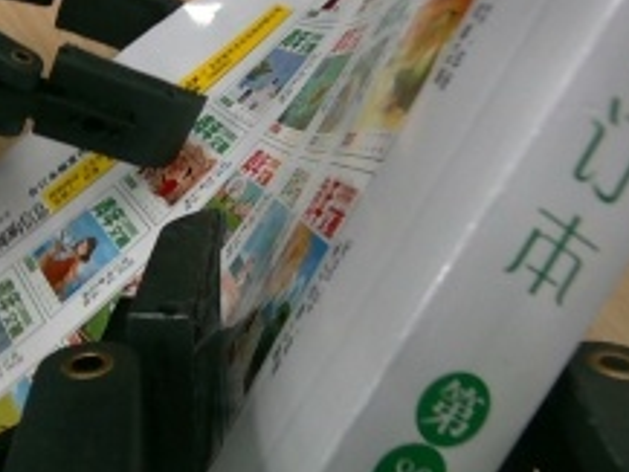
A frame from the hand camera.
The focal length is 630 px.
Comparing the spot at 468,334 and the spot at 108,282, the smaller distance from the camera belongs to the spot at 468,334.
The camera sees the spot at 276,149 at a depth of 7.3 inches.
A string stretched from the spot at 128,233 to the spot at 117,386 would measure 4.8 inches.
